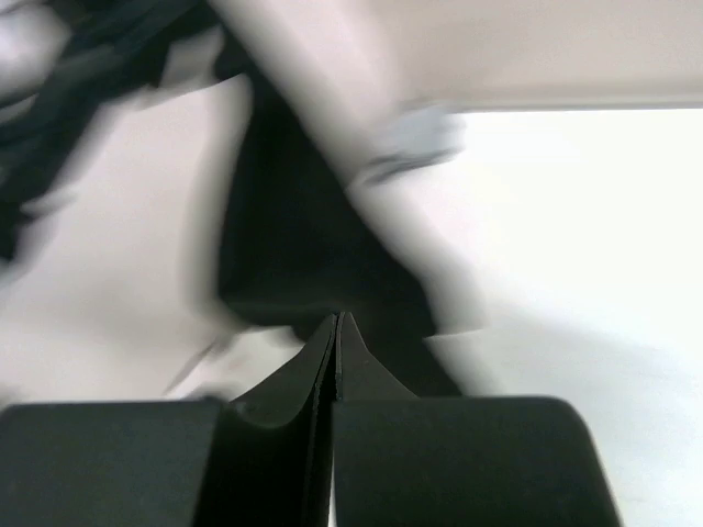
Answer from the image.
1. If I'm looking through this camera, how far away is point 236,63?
0.33m
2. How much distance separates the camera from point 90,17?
0.30m
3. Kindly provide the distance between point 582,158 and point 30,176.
0.68m
